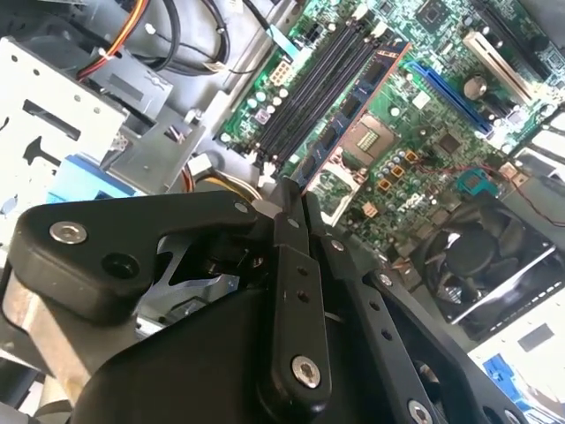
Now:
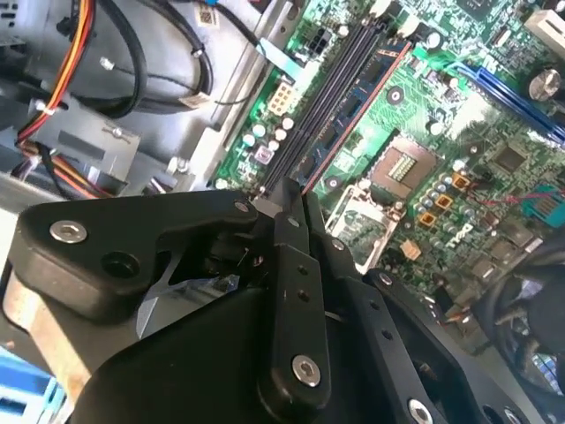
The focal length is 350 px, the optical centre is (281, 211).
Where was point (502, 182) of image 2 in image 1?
[443, 161]
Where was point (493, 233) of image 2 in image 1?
[434, 201]
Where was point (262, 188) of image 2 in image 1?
[258, 144]
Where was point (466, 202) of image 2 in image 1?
[415, 175]
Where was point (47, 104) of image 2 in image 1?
[107, 52]
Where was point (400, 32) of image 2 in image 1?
[373, 33]
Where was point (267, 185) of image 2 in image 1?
[262, 141]
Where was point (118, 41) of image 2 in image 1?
[159, 13]
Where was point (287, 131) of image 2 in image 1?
[282, 98]
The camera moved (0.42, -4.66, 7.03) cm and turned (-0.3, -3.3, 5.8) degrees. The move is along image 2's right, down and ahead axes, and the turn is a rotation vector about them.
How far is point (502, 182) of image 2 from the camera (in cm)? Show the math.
Match in image 1: (443, 161)
Lens distortion: small
Without the rotation = (443, 161) rotated by (0.3, 3.3, -5.8) degrees = (462, 140)
Parallax in y = 140 - 182 = -42 px
Pixels from centre = 140 - 211 = -71 px
Depth = (focal length * move down - pixels from centre * move ahead) / parallax = (350 * (-4.66) - (-71) * 7.03) / (-42) = (-1631 - (-499.13)) / (-42) = -1131.87 / (-42) = 26.9 cm
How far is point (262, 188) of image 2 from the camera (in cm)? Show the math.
Match in image 1: (258, 144)
Lens distortion: small
Without the rotation = (258, 144) rotated by (0.3, 3.3, -5.8) degrees = (271, 144)
Parallax in y = 144 - 188 = -44 px
Pixels from centre = 144 - 211 = -67 px
Depth = (focal length * move down - pixels from centre * move ahead) / parallax = (350 * (-4.66) - (-67) * 7.03) / (-44) = (-1631 - (-471.01)) / (-44) = -1159.99 / (-44) = 26.4 cm
